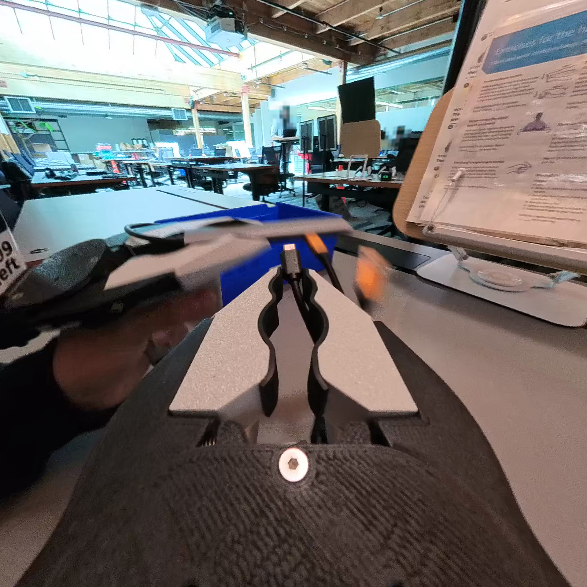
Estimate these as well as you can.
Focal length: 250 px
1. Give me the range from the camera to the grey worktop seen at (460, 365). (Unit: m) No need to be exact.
0.3 m
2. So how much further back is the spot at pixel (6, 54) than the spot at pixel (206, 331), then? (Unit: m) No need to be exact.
4.0 m
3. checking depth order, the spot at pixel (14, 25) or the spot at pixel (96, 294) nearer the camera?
The spot at pixel (96, 294)
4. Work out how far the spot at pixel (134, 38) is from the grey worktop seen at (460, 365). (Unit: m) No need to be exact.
7.3 m
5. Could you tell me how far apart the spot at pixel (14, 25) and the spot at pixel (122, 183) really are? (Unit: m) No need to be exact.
4.4 m
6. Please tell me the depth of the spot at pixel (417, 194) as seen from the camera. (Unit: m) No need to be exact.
0.4 m
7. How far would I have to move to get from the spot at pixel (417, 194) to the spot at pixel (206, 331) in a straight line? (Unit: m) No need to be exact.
0.4 m
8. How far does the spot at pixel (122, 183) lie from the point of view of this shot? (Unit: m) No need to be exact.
2.5 m
